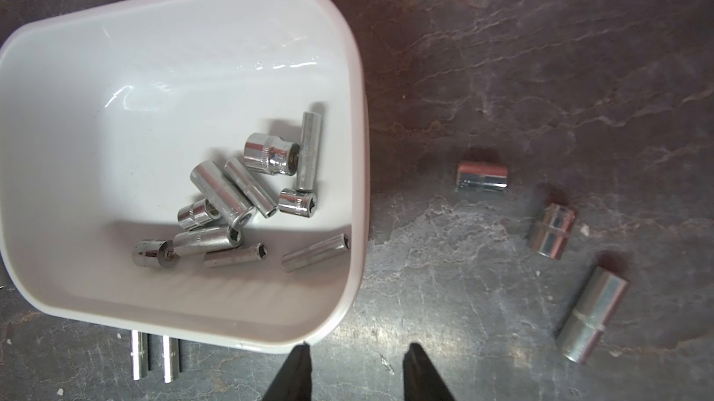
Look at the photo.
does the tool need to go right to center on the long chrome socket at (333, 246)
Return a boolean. False
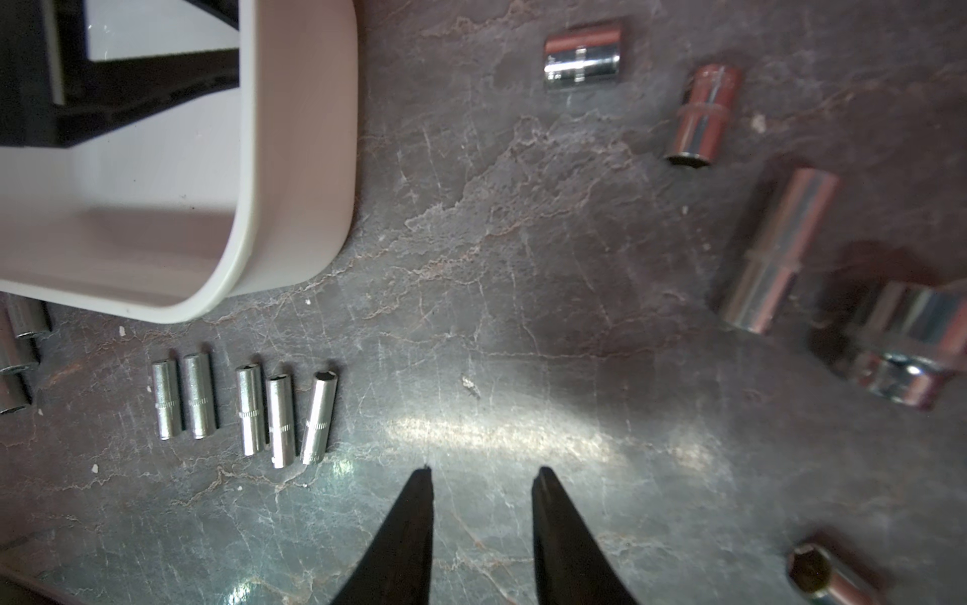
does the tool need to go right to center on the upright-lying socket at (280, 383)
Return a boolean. False
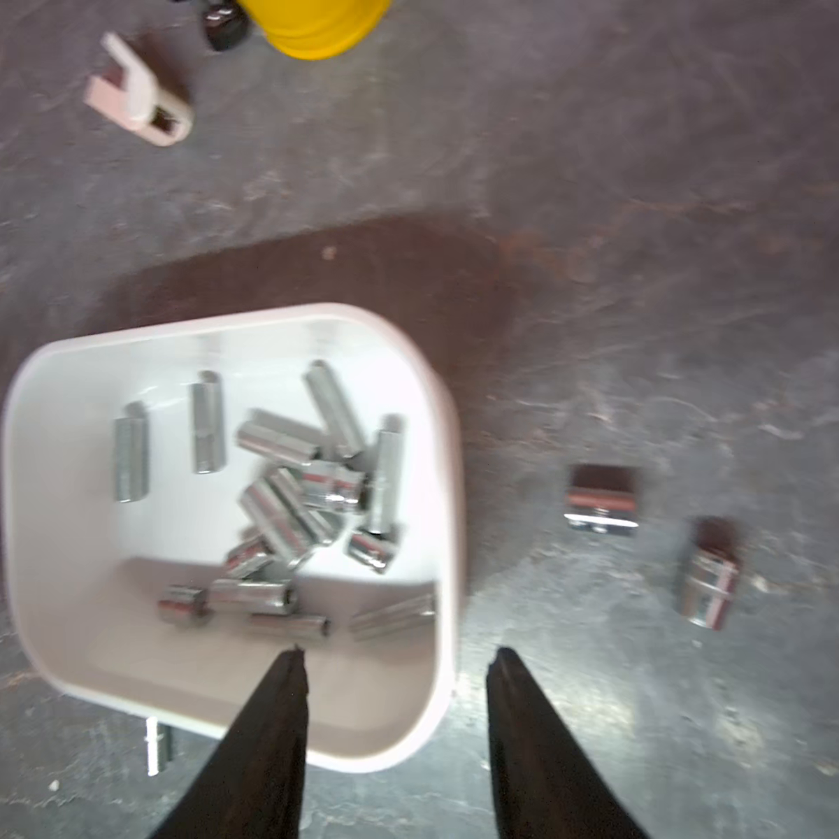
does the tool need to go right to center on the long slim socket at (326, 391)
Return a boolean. False
